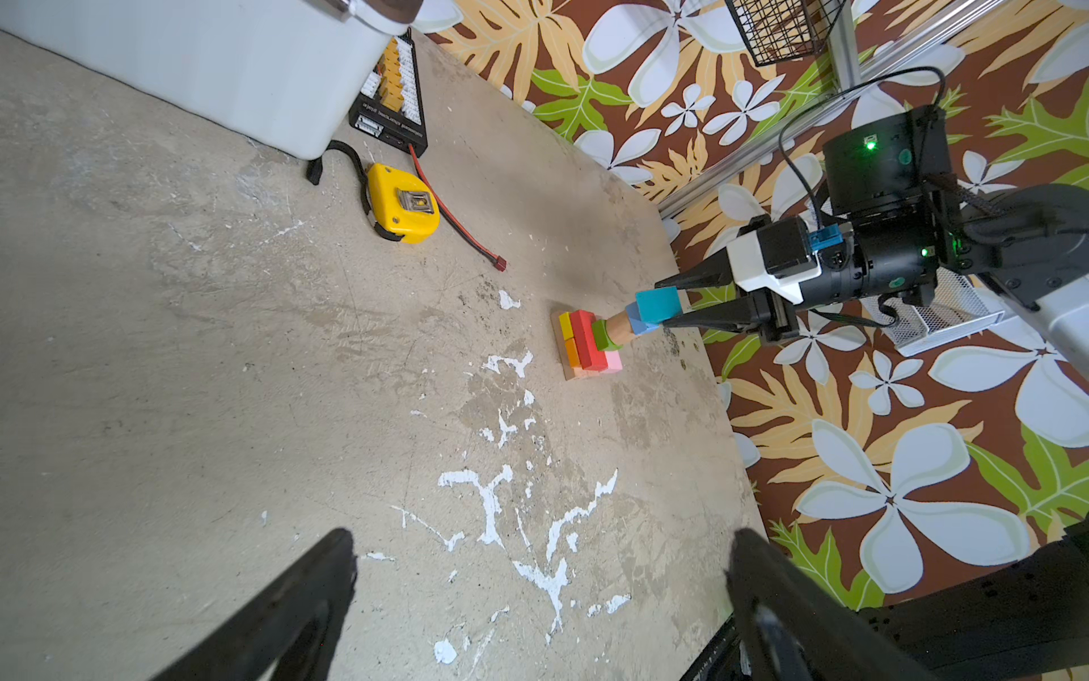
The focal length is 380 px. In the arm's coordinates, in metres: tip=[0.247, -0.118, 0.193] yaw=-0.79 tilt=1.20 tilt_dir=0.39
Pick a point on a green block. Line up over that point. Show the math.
Green block: pixel (603, 339)
Spot straight below the gripper: (301, 582)
Offset right in the picture: about 0.212 m
Offset up in the picture: about 0.208 m
Picture right, in the arm's axes = (cos(yaw), sin(yaw)) = (cos(-0.79), sin(-0.79)) = (0.704, -0.710)
Picture up, in the arm's axes = (-sin(yaw), cos(yaw)) = (0.710, 0.704)
Move = offset right * picture right + offset up * picture up = 0.212 * (0.704, -0.710) + 0.208 * (0.710, 0.704) = (0.297, -0.004) m
New position = tip + move = (0.247, -0.118) + (0.297, -0.004) = (0.544, -0.122) m
Distance to move = sqrt(0.297^2 + (-0.004)^2) = 0.297 m
Lined up already (within 0.02 m)? 0.297 >= 0.02, so no
